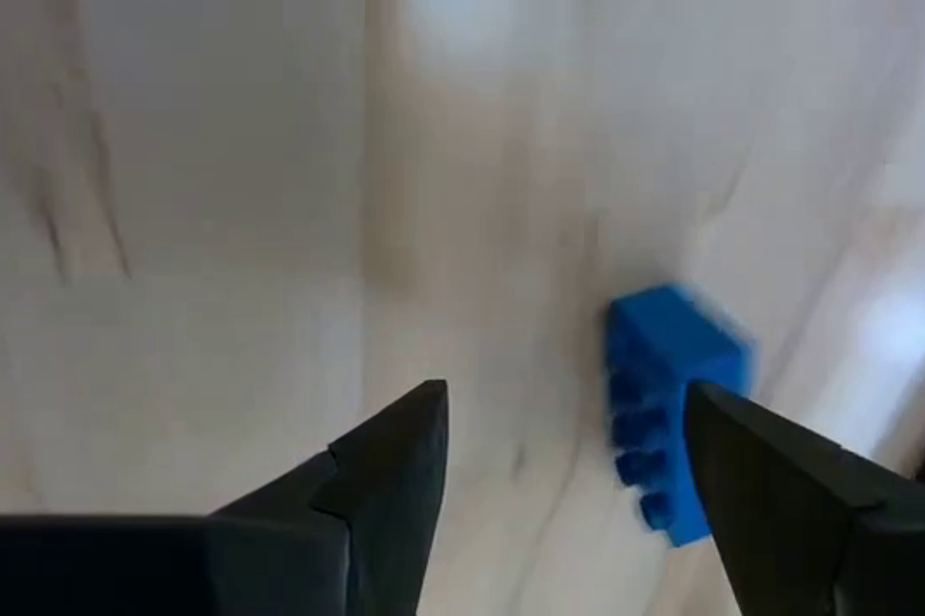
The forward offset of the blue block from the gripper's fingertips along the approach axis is 17 millimetres.
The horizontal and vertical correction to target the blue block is 27 millimetres right and 5 millimetres up.
